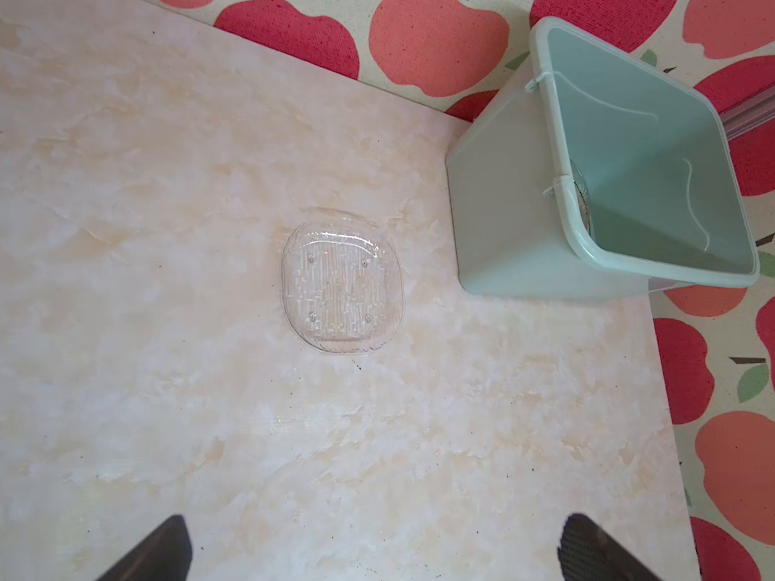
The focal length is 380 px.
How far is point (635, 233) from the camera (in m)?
0.61
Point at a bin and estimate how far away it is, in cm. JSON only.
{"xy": [596, 203], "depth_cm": 67.0}
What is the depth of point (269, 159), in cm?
43.1
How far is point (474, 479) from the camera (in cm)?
46.0
